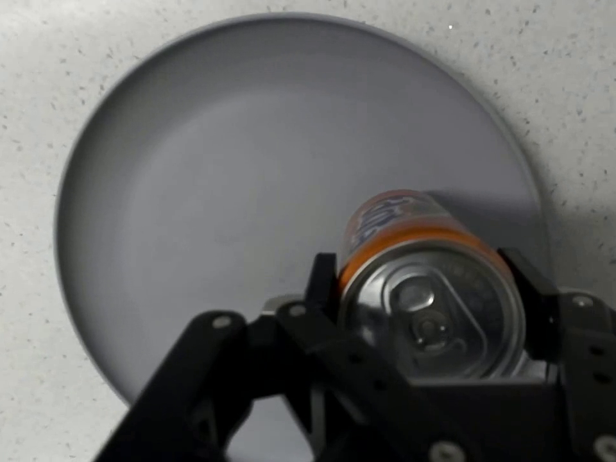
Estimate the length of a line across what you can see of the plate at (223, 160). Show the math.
True span ≈ 24.2 cm
Edges: (56, 249), (491, 112)
Apparent span = √((491 − 56)² + (249 − 112)²) = 456 px
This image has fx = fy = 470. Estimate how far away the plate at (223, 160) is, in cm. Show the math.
Depth = focal length × true span ÷ apparent span = 470 × 24.2 ÷ 456 = 24.9 cm
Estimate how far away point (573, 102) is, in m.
0.228
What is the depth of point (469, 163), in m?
0.237
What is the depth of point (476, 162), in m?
0.236
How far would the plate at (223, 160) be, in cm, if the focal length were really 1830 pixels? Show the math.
Depth = focal length × true span ÷ apparent span = 1830 × 24.2 ÷ 456 = 97.1 cm
